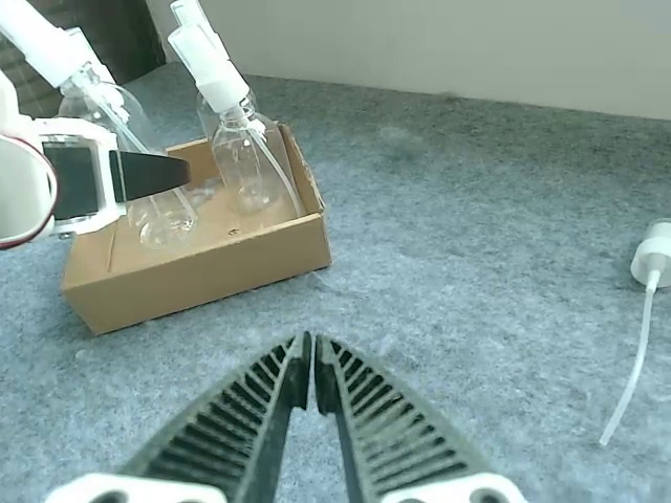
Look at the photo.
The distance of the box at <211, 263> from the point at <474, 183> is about 0.201 m.
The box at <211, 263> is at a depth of 0.278 m.
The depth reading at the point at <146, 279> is 0.272 m.
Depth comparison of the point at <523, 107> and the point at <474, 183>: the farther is the point at <523, 107>.
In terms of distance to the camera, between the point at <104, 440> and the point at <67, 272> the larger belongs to the point at <67, 272>.
